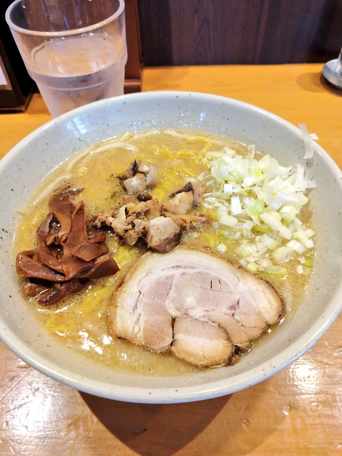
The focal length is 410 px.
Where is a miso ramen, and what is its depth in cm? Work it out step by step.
Location: (216, 237)
Endpoints: (30, 301), (303, 191)
Apparent size = sqrt((303 - 30)**2 + (301 - 191)**2) = 294 px
Real size ~ 17.1 cm
Distance = focal length * real size / apparent size = 410 * 17.1 / 294 = 23.8 cm
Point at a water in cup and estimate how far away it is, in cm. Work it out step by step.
Location: (77, 72)
Endpoints: (33, 78), (125, 63)
Apparent size = sqrt((125 - 33)**2 + (78 - 63)**2) = 93 px
Real size ~ 6.6 cm
Distance = focal length * real size / apparent size = 410 * 6.6 / 93 = 29.1 cm
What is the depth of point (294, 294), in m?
0.213
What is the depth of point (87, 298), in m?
0.215
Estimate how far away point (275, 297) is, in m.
0.208
